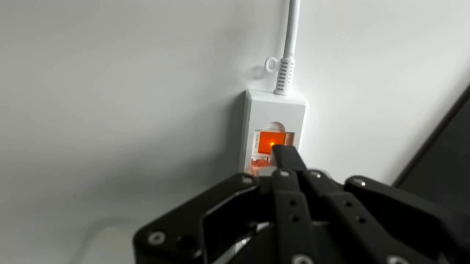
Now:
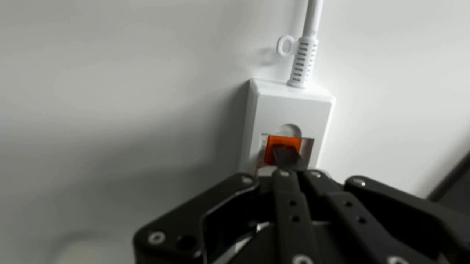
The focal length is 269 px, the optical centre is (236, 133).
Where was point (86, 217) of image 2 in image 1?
[115, 205]
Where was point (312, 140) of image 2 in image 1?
[293, 133]
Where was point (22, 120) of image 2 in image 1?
[68, 126]
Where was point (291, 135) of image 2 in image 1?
[277, 130]
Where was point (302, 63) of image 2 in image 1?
[283, 77]
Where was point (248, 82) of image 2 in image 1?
[244, 92]
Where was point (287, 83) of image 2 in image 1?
[273, 92]
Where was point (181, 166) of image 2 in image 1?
[193, 160]
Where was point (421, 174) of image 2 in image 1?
[385, 161]
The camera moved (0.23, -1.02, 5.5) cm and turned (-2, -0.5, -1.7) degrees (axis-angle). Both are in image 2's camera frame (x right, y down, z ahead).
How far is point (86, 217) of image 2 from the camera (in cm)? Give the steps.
Match in image 1: (115, 205)
Lens distortion: small
Corrected for the turn = (115, 205) rotated by (2, 0.5, 1.7) degrees = (117, 191)
Shift in x = 117 − 86 = 31 px
Pixels from centre = 117 − 236 = -119 px
Depth = (focal length × move right − pixels from centre × move ahead) / shift = (269 × 0.23 − (-119) × 5.5) / 31 = (61.87 − (-654.5)) / 31 = 716.37 / 31 = 23.1 cm
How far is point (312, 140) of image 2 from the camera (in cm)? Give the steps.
Match in image 1: (293, 133)
Lens distortion: small
Corrected for the turn = (293, 133) rotated by (2, 0.5, 1.7) degrees = (296, 125)
Shift in x = 296 − 312 = -16 px
Pixels from centre = 296 − 236 = 60 px
Depth = (focal length × move right − pixels from centre × move ahead) / shift = (269 × 0.23 − 60 × 5.5) / (-16) = (61.87 − 330) / (-16) = -268.13 / (-16) = 16.8 cm
